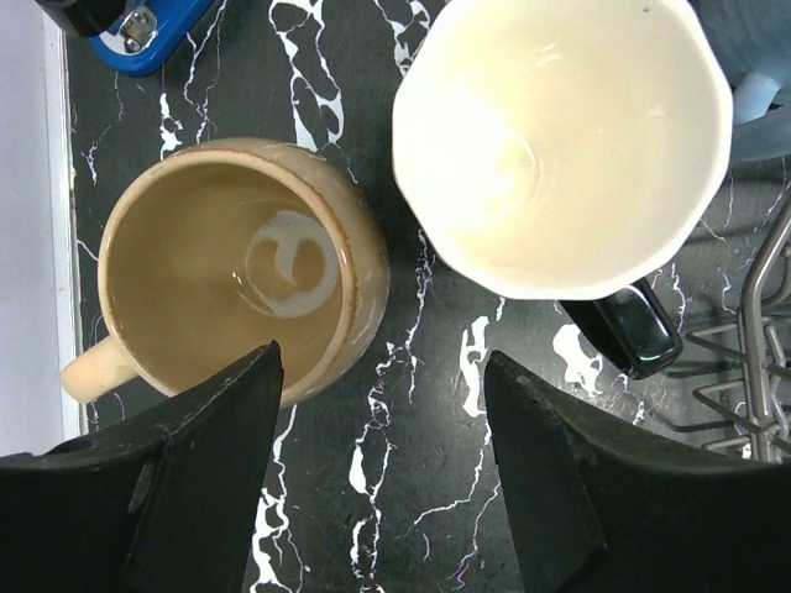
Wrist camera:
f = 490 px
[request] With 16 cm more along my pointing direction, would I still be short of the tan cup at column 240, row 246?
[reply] no
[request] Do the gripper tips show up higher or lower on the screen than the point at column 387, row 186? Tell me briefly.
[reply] The gripper tips are lower in the image.
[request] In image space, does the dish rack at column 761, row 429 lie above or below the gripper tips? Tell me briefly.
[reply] In the image, the dish rack at column 761, row 429 is below the gripper tips.
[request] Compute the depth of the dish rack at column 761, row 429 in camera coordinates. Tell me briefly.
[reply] Maybe 17.4 cm.
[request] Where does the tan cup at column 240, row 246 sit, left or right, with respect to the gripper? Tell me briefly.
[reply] Looks like left.
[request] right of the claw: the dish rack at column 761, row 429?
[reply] yes
